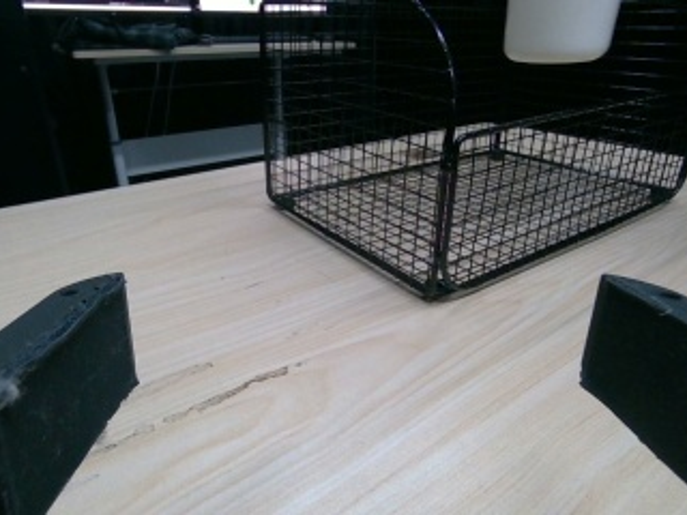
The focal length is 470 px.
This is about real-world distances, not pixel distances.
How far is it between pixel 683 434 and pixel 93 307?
89 mm

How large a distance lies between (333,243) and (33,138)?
1.461m

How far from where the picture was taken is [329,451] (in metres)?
0.183

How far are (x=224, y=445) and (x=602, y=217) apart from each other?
357mm

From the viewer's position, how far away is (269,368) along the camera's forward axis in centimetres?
22.6

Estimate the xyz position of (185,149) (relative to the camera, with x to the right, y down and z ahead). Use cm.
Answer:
(-53.6, -36.7, 154.8)

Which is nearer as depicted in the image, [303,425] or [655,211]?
[303,425]

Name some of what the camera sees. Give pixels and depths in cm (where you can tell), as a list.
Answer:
- basket (473, 202)
- faint scratch (232, 391): 21.1 cm

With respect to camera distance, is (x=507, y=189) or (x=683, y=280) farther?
(x=507, y=189)

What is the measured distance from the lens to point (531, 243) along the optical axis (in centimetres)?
35.4

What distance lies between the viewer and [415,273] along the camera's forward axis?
30.8cm

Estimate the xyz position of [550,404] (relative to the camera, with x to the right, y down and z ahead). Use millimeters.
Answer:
(90, 64, 208)

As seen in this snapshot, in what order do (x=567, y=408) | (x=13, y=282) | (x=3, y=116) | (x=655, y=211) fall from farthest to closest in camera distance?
1. (x=3, y=116)
2. (x=655, y=211)
3. (x=13, y=282)
4. (x=567, y=408)

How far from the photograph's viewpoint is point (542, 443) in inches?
7.43

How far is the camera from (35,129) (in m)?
1.388

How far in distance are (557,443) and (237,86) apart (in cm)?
209.7

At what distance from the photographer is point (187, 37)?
62.70 inches

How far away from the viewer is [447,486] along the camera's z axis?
17.0 cm
